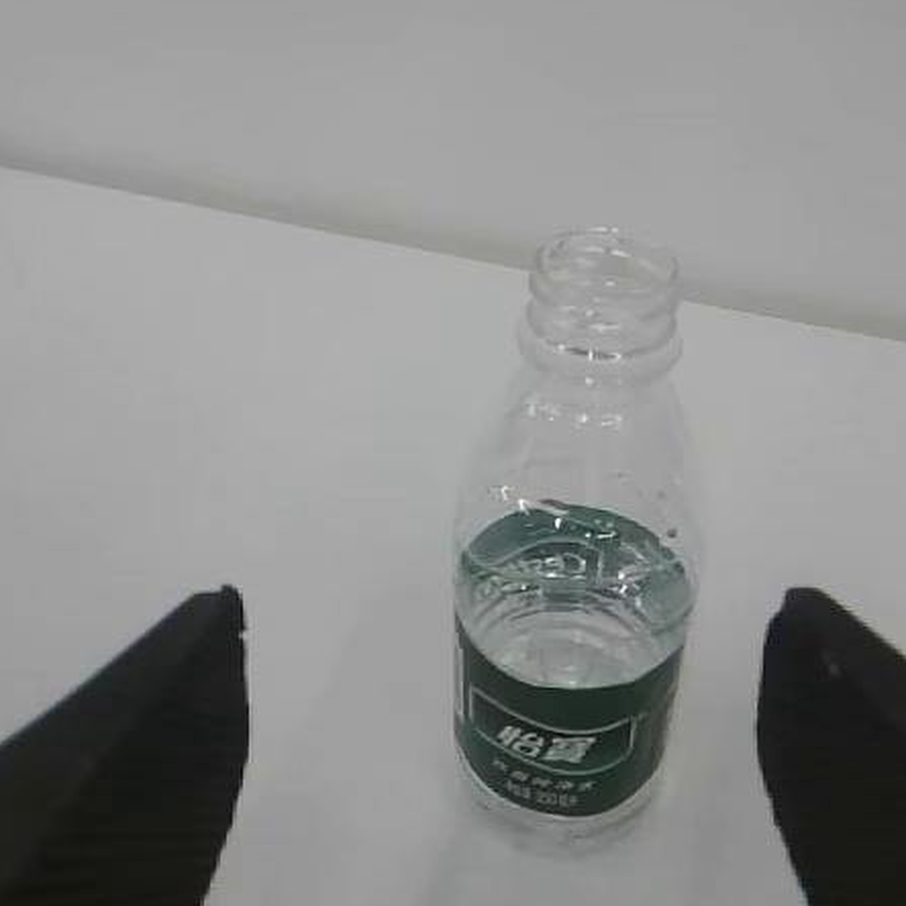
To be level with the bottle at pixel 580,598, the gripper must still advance 9.0 cm.
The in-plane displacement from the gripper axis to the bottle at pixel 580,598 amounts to 2.0 cm to the right and 5.9 cm down.
